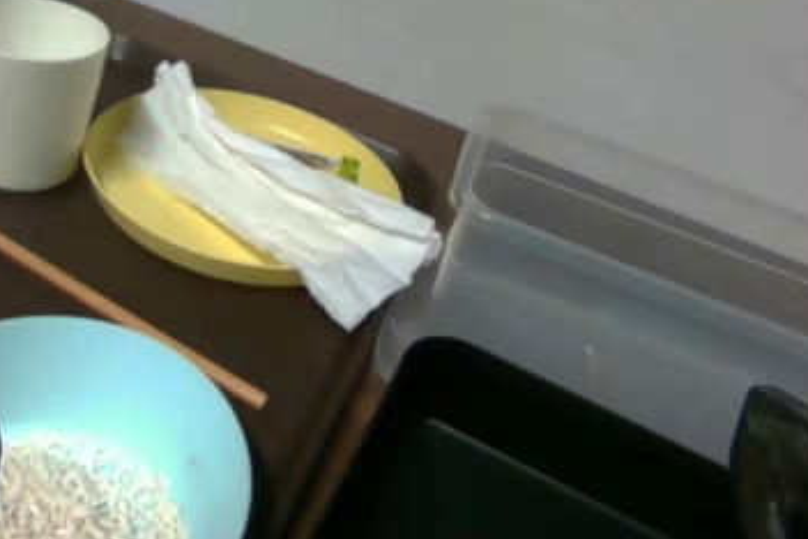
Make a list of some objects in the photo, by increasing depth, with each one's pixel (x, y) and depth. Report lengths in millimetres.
- white paper napkin: [353, 247], 378 mm
- yellow plate: [157, 219], 399 mm

